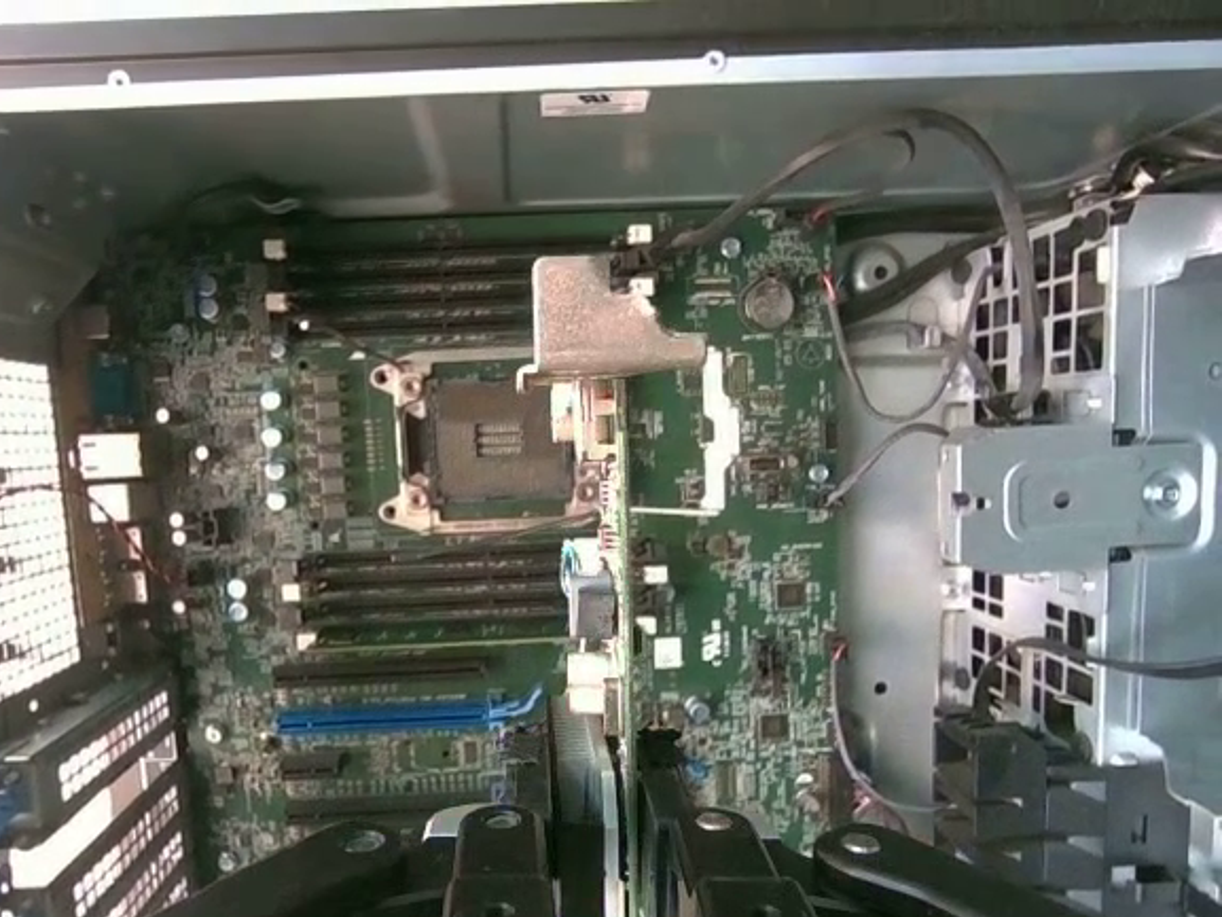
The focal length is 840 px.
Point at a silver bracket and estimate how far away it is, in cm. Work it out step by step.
Position in the image: (1036, 498)
Edge pixels: (941, 499), (1199, 499)
Size in pixels = 1199 - 941 = 258 px
True size ~ 8.8 cm
Distance = focal length * true size / size in pixels = 840 * 8.8 / 258 = 28.7 cm
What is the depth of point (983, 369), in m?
0.345
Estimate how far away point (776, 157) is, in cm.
28.4
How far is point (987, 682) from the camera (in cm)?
35.8
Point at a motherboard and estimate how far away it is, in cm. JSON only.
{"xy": [428, 549], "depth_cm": 35.1}
